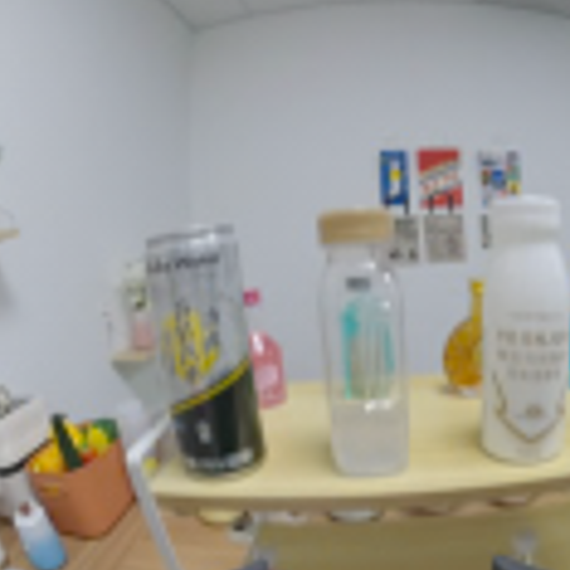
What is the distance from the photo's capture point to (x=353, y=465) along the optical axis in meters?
0.217

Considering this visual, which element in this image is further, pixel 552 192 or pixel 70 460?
pixel 552 192

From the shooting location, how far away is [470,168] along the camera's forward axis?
6.135 feet

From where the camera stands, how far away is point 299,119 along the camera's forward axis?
202.2cm

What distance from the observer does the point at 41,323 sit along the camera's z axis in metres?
1.067

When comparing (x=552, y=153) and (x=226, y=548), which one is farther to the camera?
(x=552, y=153)

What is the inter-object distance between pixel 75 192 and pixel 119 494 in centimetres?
95.8

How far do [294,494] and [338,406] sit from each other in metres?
0.054

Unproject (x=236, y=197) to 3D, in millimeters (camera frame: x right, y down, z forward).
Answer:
(-256, -447, 2123)

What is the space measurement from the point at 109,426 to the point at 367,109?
179.1 cm

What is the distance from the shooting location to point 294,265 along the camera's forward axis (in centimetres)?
209.4

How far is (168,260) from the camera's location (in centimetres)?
22.2

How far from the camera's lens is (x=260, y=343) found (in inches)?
13.85

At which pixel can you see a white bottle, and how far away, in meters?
(523, 333), 0.192 meters

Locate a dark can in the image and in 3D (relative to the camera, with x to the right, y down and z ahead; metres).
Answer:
[207,353], at (-0.043, 0.035, 0.226)

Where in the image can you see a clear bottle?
(362,367)

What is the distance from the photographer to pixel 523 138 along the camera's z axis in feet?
5.890

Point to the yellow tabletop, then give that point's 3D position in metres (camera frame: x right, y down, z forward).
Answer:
(436,470), at (0.082, 0.103, 0.210)

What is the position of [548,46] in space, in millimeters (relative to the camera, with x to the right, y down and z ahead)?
(1289, -1399, 1704)

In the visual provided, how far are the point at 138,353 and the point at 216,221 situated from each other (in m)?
0.924

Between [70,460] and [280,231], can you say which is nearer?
[70,460]
